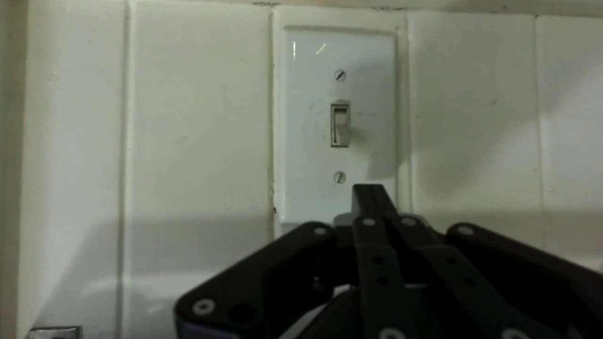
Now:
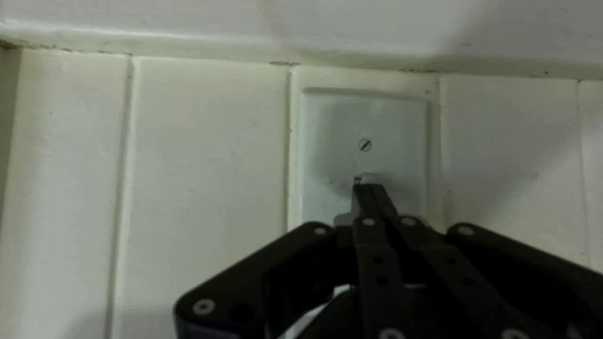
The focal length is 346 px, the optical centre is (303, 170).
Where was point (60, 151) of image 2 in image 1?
[69, 85]
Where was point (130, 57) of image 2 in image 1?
[127, 0]
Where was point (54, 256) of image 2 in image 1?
[70, 176]
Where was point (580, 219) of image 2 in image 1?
[532, 141]
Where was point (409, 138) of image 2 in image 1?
[380, 70]
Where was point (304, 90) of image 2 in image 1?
[285, 28]
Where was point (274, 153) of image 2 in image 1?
[259, 85]
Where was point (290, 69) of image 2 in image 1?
[272, 9]
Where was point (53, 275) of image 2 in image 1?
[70, 191]
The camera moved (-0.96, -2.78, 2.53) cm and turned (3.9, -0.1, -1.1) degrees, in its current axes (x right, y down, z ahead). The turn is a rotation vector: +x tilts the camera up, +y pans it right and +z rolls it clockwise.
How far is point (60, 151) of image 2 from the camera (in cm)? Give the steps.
Match in image 1: (69, 85)
Lens distortion: small
Without the rotation = (69, 85) rotated by (-3.9, 0.1, 1.1) degrees = (75, 105)
Shift in y = 105 - 151 = -46 px
Pixels from centre = 105 - 170 = -65 px
Depth = (focal length * move down - pixels from centre * move ahead) / shift = (346 * (-2.78) - (-65) * 2.53) / (-46) = (-961.88 - (-164.45)) / (-46) = -797.43 / (-46) = 17.3 cm
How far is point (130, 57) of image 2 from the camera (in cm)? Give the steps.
Match in image 1: (127, 0)
Lens distortion: small
Without the rotation = (127, 0) rotated by (-3.9, 0.1, 1.1) degrees = (136, 25)
Shift in y = 25 - 57 = -32 px
Pixels from centre = 25 - 170 = -145 px
Depth = (focal length * move down - pixels from centre * move ahead) / shift = (346 * (-2.78) - (-145) * 2.53) / (-32) = (-961.88 - (-366.85)) / (-32) = -595.03 / (-32) = 18.6 cm
